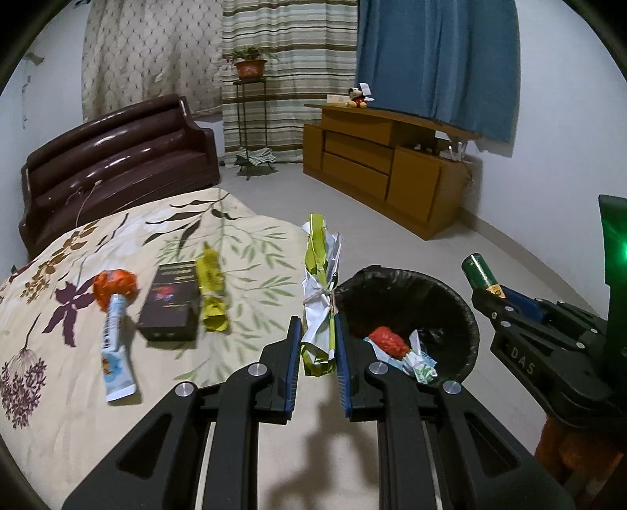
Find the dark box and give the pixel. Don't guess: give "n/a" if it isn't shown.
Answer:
x=169, y=304
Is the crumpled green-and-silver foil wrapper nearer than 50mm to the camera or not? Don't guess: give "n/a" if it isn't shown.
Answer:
no
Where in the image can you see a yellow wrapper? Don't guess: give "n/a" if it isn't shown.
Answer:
x=211, y=294
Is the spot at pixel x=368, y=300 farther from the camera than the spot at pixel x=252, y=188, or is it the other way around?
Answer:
the spot at pixel x=252, y=188
